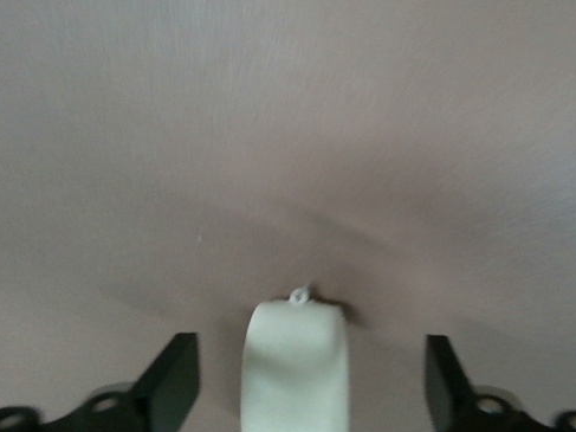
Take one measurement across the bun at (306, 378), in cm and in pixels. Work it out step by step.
Actual size ≈ 3.7 cm
Opposite edges: (241, 378), (349, 379)
Size in pixels = sqrt((349 - 241)^2 + (379 - 378)^2) = 108 px
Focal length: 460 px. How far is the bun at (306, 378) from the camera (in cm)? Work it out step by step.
Depth = focal length * actual size / size in pixels = 460 * 3.7 / 108 = 15.8 cm
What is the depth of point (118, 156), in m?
0.17
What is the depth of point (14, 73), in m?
0.17
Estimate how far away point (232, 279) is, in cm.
18.0
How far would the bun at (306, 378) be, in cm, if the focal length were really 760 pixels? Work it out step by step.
Depth = focal length * actual size / size in pixels = 760 * 3.7 / 108 = 26.0 cm
